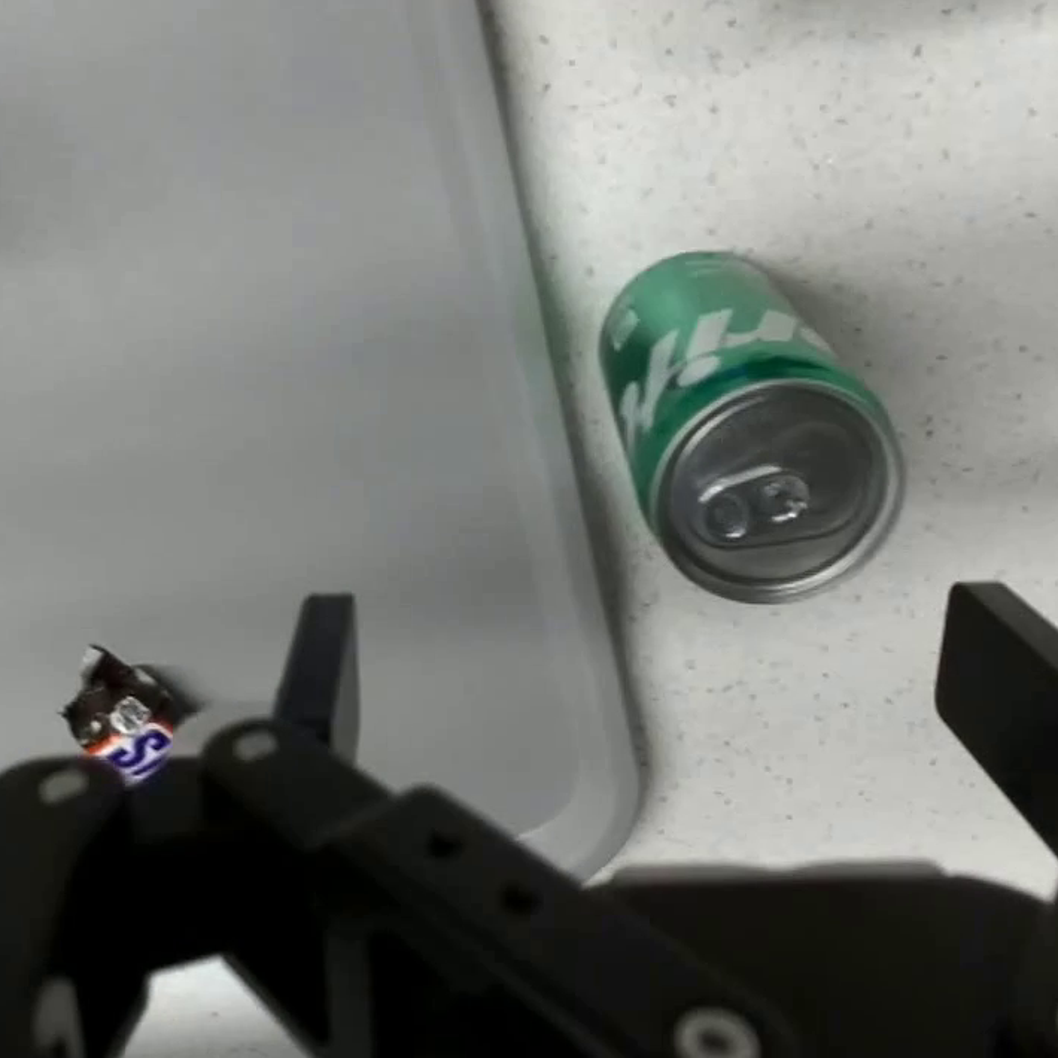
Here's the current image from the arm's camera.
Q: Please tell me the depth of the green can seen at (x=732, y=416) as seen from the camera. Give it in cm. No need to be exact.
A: About 22 cm.
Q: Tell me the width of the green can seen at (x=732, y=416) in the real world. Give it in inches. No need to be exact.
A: Best guess: 2 in.
